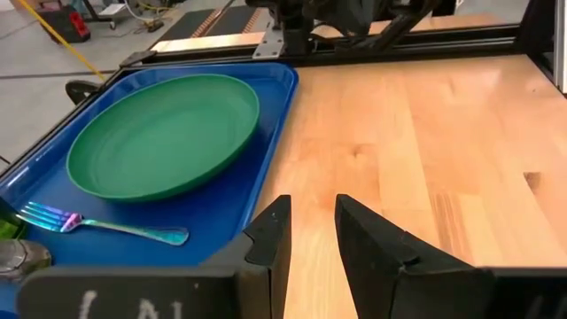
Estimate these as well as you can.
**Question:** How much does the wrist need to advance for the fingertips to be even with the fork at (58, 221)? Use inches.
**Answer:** The fingertips would draw level with the fork at (58, 221) after a forward move of 7.7 inches.

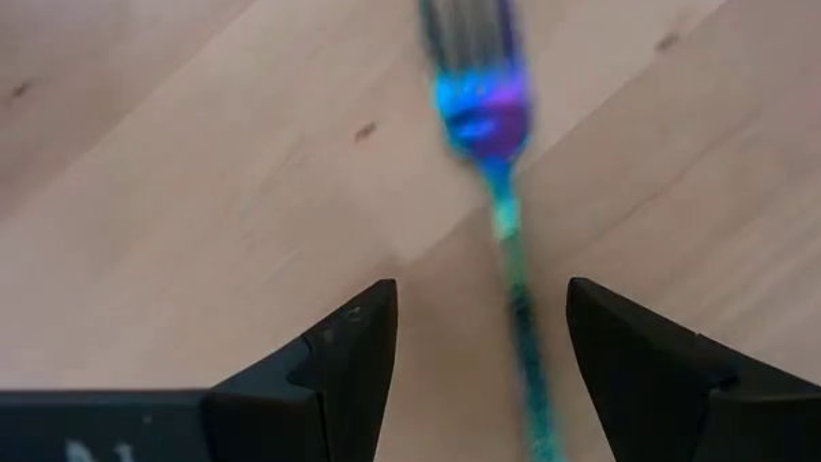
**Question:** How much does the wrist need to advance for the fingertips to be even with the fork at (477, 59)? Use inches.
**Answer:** The fingertips would draw level with the fork at (477, 59) after a forward move of 1.3 inches.

